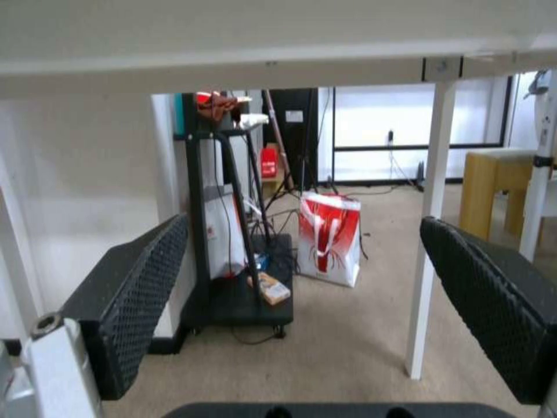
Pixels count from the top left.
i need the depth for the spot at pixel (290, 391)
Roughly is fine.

Estimated at 0.85 m.

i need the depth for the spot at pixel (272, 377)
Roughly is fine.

Estimated at 0.90 m.

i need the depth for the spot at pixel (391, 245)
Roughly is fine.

Estimated at 1.73 m.

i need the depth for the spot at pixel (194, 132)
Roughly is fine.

Estimated at 0.95 m.

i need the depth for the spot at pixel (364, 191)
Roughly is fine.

Estimated at 2.84 m.

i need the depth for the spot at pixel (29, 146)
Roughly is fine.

Estimated at 0.85 m.

